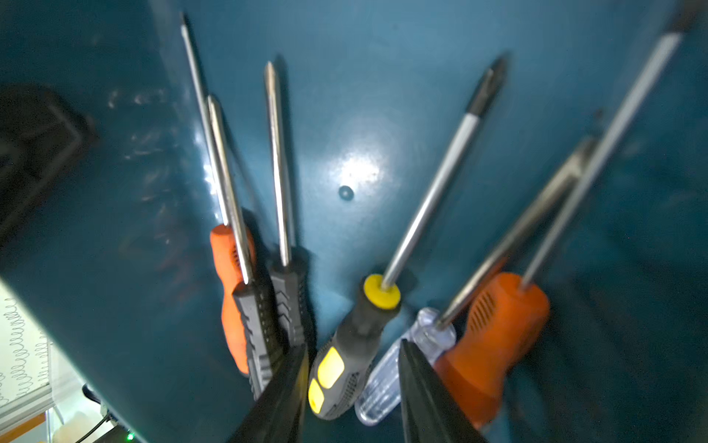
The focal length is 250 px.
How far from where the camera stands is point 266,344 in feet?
0.360

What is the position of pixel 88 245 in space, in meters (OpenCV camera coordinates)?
(-0.088, 0.009, 0.083)

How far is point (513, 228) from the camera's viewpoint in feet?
0.236

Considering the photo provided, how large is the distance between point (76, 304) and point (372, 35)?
12.4cm

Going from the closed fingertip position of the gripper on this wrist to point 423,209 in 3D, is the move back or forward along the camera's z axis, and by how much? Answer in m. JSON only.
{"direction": "back", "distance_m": 0.021}

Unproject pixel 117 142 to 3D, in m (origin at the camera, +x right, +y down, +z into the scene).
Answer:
(-0.075, -0.023, 0.080)

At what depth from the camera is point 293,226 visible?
0.106 meters

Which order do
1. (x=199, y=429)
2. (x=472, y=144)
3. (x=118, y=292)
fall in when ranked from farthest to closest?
(x=199, y=429) > (x=118, y=292) > (x=472, y=144)

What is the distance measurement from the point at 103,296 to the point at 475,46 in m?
0.140

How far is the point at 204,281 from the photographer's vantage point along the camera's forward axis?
125 millimetres

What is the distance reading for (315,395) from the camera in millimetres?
108

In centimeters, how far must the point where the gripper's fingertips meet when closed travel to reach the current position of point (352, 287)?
2.6

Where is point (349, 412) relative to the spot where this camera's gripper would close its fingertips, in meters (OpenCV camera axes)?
(-0.001, 0.040, 0.029)

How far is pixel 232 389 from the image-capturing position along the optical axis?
132 mm

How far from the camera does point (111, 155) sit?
0.080 metres

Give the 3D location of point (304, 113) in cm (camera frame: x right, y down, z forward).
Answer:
(-1.5, -3.2, 8.1)

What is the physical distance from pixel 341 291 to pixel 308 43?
0.087 metres

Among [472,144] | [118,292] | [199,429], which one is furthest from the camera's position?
[199,429]

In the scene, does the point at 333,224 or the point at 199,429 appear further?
the point at 199,429

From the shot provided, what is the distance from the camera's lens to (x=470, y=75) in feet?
0.199

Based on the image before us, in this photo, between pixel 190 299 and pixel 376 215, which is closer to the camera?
pixel 376 215

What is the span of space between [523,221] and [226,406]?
15.6 cm

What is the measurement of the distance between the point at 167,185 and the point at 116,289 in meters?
0.041

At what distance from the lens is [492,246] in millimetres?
78

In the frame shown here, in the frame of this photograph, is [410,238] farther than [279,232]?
No

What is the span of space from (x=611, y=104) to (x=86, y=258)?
153 millimetres

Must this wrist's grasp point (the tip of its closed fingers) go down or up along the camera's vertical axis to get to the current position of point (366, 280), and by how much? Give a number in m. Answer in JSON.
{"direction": "up", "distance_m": 0.029}
